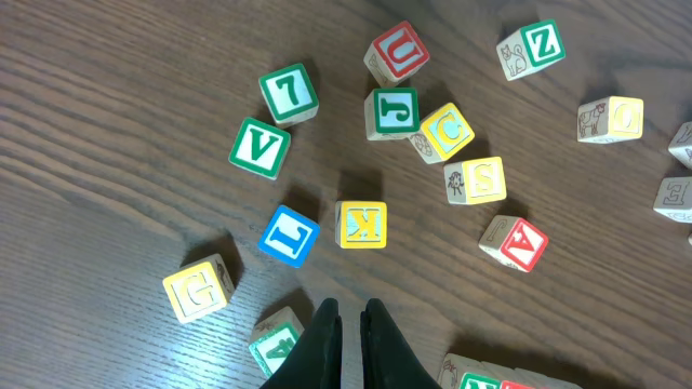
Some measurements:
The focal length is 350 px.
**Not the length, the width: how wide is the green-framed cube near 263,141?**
That'd be about 3.1 cm.

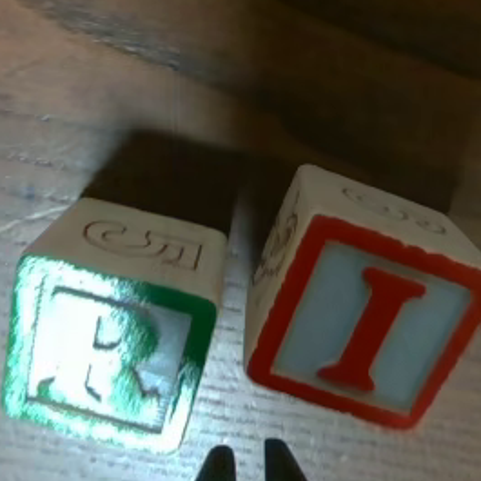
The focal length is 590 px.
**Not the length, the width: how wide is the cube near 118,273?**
That'd be about 2.9 cm.

